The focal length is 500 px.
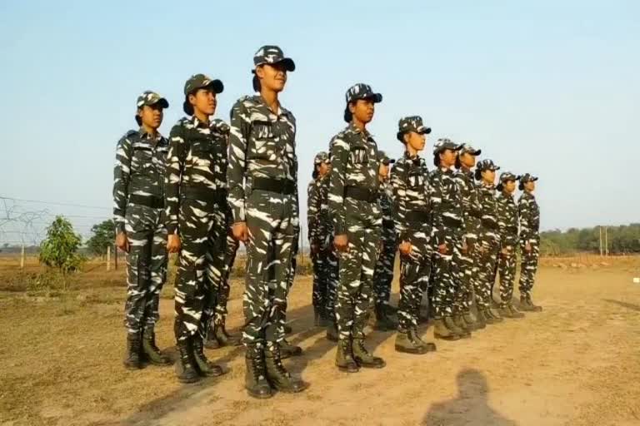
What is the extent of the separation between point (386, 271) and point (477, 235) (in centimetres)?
144

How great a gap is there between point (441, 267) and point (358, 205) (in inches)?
84.0

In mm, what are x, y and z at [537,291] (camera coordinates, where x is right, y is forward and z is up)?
(5504, 12516, -1989)

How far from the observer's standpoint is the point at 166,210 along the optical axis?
4230 millimetres

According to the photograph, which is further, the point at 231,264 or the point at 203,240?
the point at 231,264

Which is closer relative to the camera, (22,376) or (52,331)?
(22,376)

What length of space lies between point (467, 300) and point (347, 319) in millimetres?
2852

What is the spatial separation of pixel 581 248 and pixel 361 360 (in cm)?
4236

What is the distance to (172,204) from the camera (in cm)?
420

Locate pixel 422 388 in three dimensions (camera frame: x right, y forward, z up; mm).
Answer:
(785, 3812, -1356)

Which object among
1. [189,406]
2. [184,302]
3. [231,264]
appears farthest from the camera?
[231,264]

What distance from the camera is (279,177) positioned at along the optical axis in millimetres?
3941

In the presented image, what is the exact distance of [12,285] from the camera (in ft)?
44.9

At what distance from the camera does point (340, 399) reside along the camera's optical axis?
140 inches

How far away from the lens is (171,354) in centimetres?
515

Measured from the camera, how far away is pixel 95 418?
3240 mm

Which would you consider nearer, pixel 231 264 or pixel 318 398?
pixel 318 398

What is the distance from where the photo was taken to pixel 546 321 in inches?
294

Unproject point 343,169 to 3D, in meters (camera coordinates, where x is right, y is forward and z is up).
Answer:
(0.22, 4.69, 0.41)

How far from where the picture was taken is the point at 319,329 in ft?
22.7

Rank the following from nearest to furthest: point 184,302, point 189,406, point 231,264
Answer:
point 189,406 → point 184,302 → point 231,264

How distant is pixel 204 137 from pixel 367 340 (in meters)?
3.19

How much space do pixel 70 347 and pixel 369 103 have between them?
4193 millimetres
